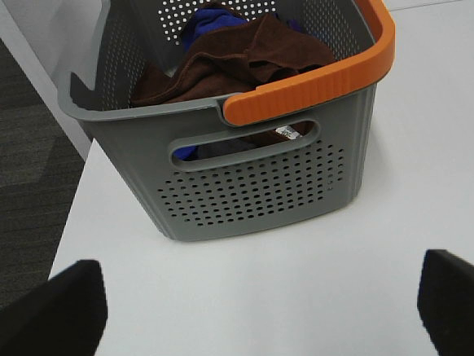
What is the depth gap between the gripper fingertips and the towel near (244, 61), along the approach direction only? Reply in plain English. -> Around 35.8 cm to go.
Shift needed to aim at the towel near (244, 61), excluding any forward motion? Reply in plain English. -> Just 1.1 cm to the left and 3.5 cm up.
